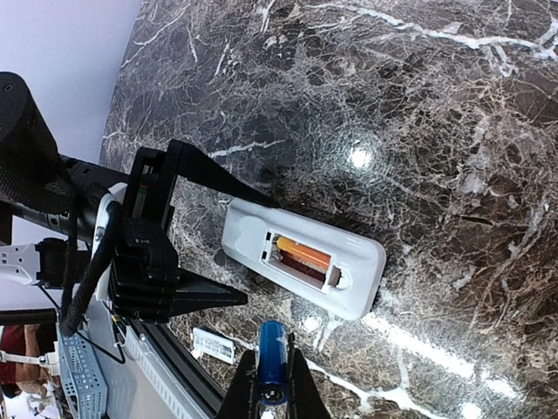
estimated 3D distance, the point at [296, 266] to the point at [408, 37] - 166 millimetres
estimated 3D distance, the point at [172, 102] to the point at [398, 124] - 292 millimetres
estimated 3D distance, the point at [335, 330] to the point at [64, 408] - 3402 millimetres
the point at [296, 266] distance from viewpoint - 190 millimetres
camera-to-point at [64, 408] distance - 2045 millimetres
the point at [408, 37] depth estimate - 155 millimetres
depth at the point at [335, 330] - 184 millimetres
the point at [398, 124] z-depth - 162 millimetres
